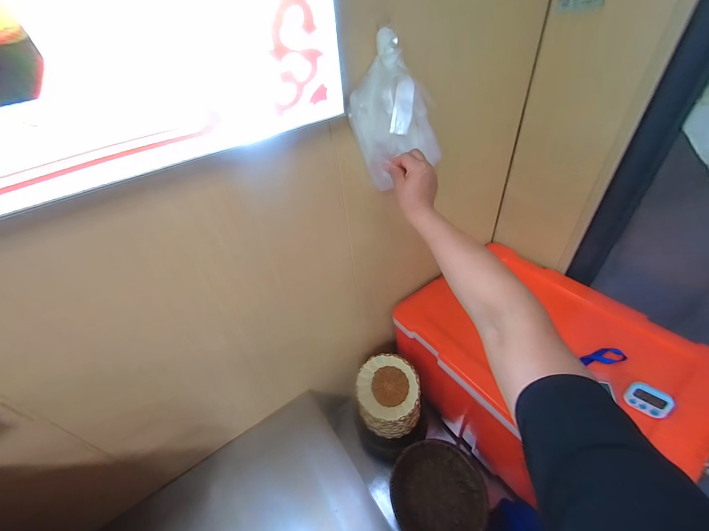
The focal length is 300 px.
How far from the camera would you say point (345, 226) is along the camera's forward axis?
62.9cm

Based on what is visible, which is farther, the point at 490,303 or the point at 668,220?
the point at 668,220

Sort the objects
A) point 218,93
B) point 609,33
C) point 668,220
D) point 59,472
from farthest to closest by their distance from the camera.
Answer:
point 668,220 > point 609,33 > point 59,472 > point 218,93

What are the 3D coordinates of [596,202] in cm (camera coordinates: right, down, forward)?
(61.6, -16.1, 75.9)

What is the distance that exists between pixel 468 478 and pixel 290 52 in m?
0.962

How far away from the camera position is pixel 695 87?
56.1cm

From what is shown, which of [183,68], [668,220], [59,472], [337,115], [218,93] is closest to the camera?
[183,68]

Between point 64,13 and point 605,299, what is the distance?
3.720 ft

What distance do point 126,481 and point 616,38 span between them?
132.3 centimetres

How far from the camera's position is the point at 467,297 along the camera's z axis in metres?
0.393

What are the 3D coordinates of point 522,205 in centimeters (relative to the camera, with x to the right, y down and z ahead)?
(51.8, -18.4, 91.9)

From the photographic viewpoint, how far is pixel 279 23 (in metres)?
0.354

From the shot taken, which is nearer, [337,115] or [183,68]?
[183,68]

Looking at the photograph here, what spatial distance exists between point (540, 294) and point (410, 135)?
2.303ft

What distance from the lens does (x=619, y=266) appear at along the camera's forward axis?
1.159 meters

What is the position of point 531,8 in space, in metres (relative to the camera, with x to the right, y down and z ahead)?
(0.381, -0.554, 0.644)

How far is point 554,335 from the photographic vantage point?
31.0cm

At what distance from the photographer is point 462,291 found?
1.314 feet

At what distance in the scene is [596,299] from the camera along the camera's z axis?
0.829 metres

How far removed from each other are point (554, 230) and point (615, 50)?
1.438 ft

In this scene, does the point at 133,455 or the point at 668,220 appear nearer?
the point at 133,455

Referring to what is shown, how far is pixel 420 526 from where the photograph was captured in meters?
0.696

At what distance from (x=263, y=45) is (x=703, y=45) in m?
0.747
